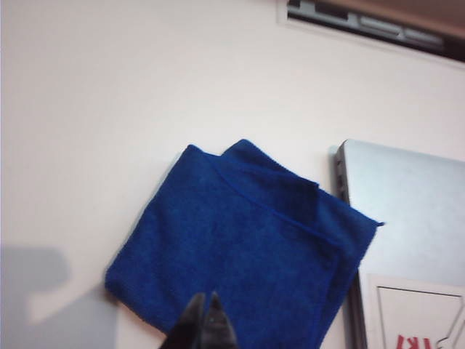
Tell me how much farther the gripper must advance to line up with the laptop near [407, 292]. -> 121 mm in the pointing direction.
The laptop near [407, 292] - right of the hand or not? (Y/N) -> Y
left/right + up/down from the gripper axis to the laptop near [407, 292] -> The gripper should go 142 mm right and 129 mm down.
